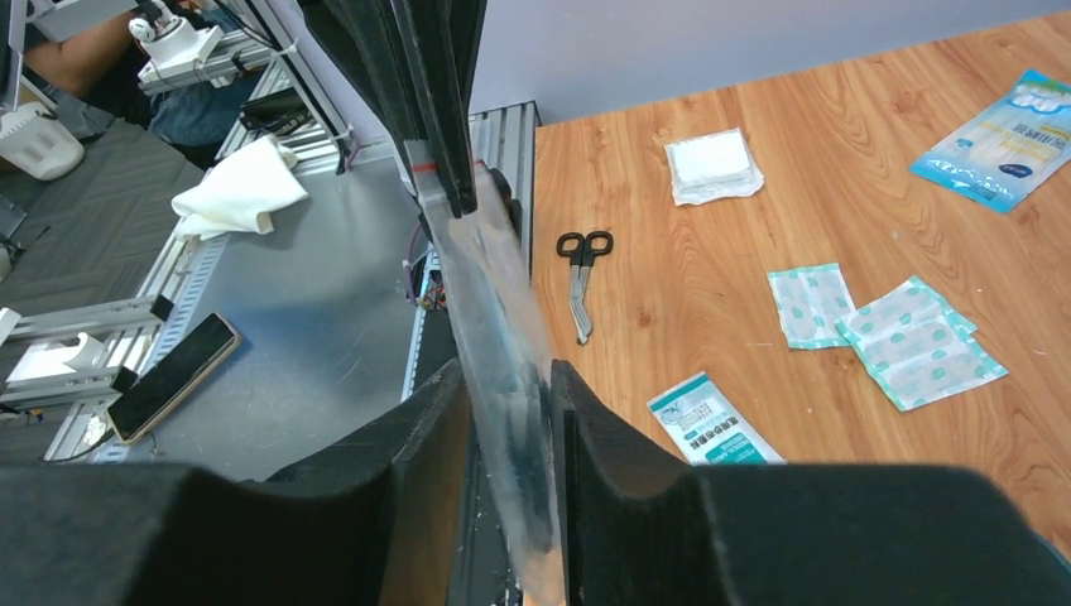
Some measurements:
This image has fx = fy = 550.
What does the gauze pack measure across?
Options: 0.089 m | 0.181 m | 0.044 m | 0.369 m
0.089 m
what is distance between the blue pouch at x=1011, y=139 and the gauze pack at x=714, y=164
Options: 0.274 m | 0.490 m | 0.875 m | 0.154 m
0.274 m
